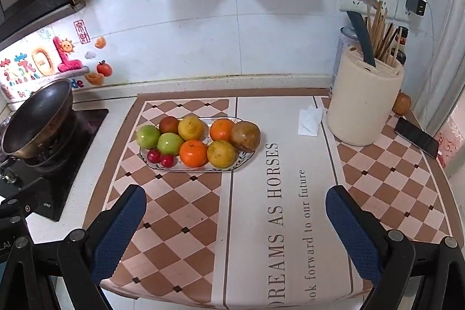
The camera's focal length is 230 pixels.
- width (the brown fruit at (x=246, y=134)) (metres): 0.06
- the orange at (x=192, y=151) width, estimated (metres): 0.06
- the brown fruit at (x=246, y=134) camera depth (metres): 0.46
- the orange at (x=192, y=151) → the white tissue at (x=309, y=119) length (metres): 0.29
